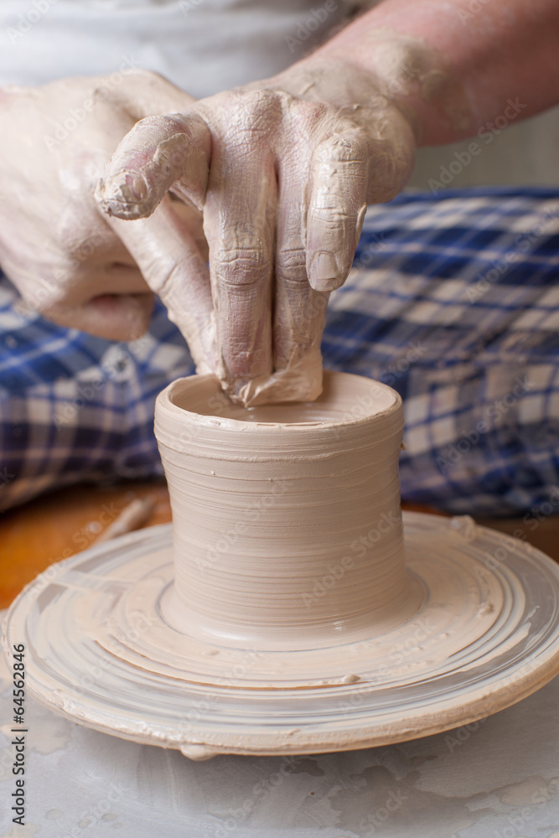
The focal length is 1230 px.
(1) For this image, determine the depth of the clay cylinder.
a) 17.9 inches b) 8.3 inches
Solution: a)
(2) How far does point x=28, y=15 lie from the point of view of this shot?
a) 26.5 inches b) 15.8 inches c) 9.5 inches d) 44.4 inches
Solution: a)
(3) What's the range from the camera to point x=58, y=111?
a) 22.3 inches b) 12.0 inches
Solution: a)
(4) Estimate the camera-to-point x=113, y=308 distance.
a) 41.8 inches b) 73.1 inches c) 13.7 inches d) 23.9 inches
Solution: d)
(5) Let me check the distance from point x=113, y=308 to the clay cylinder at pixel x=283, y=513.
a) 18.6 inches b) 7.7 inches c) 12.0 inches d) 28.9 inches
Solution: b)
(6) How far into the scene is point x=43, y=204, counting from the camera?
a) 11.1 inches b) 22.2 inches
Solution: b)
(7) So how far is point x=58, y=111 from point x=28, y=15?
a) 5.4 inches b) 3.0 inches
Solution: a)
